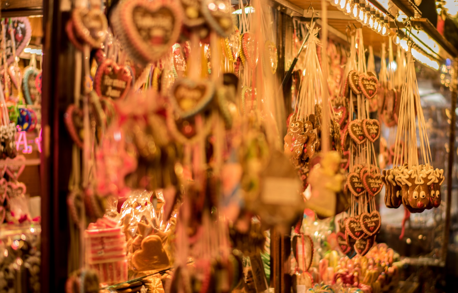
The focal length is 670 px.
1. Which has more distance from the camera: pixel (x=264, y=167) or pixel (x=24, y=91)?
Pixel (x=24, y=91).
2. Which has more distance from the camera: the bundle of hanging strings at (x=410, y=171) or pixel (x=54, y=24)?
The bundle of hanging strings at (x=410, y=171).
3. Find the depth of the owl-shaped cookie at (x=295, y=141). Roughly is fine. Say it as you would aloud.
Two hundred three centimetres.
4. What distance separates pixel (x=411, y=102) from the camera? Roughly is fine. Say it as you would aloud.
Two hundred twenty-six centimetres.
